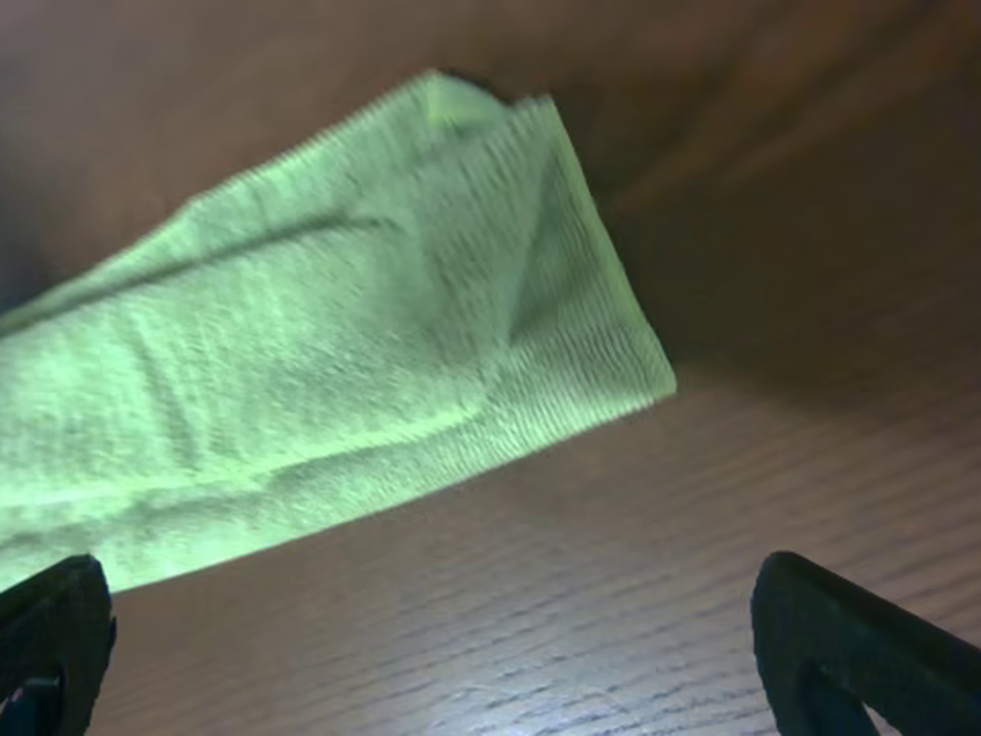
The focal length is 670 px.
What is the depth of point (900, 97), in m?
0.166
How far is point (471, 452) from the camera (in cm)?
19.5
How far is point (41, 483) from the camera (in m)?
0.232
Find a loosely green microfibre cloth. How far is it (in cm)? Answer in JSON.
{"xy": [370, 328], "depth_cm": 20.9}
